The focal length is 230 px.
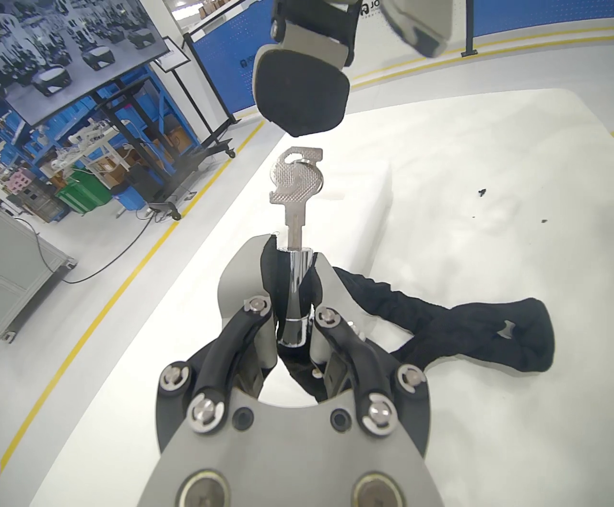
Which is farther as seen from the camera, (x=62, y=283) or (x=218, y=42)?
(x=218, y=42)

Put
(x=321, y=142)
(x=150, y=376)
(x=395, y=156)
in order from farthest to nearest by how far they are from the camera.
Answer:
(x=321, y=142), (x=395, y=156), (x=150, y=376)

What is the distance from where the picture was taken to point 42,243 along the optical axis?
2.098 metres

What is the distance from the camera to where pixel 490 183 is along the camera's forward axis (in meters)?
0.286

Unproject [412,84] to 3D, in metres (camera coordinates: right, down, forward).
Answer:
(1.092, -1.585, 2.010)

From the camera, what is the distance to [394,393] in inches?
2.64

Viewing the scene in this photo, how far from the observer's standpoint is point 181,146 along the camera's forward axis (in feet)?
9.207

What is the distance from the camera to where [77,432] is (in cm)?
25.3

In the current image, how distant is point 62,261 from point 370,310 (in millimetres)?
3197

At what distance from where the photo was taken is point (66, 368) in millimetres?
1290

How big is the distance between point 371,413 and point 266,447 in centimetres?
2.7

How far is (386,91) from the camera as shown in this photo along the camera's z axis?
83.56 inches

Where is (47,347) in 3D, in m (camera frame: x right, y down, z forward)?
(-1.793, 0.654, 1.520)

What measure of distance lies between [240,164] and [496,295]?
2434 millimetres

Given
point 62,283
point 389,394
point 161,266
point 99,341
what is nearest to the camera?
point 389,394

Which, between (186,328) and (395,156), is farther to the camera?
(395,156)

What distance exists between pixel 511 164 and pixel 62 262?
333.9cm

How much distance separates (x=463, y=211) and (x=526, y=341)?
17.2cm

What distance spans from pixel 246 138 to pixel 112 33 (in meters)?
1.490

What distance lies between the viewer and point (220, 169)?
95.82 inches

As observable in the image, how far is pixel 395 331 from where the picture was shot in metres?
0.212

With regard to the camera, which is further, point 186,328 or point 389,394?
point 186,328

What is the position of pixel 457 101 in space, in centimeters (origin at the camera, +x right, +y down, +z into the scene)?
(32.9, -31.5, 43.5)
